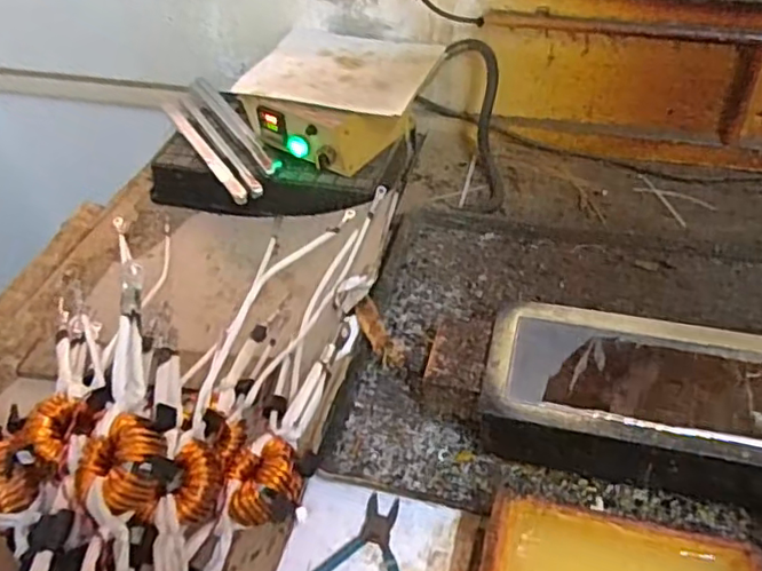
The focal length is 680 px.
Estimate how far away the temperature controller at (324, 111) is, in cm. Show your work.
Opposite edges: (229, 90), (420, 90)
Physical size ≈ 27.8 cm
Size in pixels = 420 - 229 = 191 px
Distance from the camera = focal length * physical size / size in pixels = 680 * 27.8 / 191 = 99.0 cm
